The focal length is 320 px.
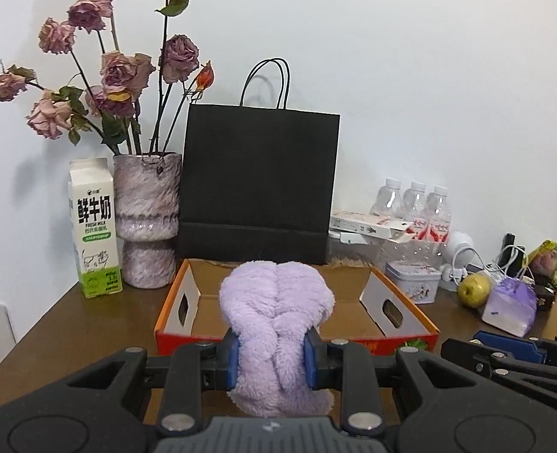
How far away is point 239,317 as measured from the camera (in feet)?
0.425

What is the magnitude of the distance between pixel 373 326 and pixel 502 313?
0.260 m

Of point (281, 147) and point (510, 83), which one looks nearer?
point (281, 147)

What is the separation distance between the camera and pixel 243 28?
0.545m

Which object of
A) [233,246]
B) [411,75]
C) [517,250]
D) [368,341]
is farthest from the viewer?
[517,250]

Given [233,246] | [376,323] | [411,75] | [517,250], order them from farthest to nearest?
[517,250]
[411,75]
[233,246]
[376,323]

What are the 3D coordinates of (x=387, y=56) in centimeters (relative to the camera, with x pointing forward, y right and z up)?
(58.0, 23.0, 36.3)

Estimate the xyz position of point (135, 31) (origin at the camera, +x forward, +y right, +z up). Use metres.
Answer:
(0.520, -0.288, 0.407)

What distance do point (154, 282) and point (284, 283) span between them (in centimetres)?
44.7

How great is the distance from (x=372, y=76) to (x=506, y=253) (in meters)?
0.561

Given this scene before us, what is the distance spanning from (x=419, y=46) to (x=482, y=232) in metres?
0.474

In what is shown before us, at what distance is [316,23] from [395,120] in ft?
0.854

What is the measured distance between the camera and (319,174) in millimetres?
509

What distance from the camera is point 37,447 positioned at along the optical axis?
36 mm

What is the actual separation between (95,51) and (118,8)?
10.8cm

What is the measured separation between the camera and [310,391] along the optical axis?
0.369ft

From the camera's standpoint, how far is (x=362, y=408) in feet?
0.204

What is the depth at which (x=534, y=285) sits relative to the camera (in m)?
0.578

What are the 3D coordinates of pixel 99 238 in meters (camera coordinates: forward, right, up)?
(0.463, -0.292, -0.014)

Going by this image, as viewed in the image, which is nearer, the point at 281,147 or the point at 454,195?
the point at 281,147

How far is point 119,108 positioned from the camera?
1.273 ft

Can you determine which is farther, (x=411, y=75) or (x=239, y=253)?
(x=411, y=75)

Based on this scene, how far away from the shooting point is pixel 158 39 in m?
0.531
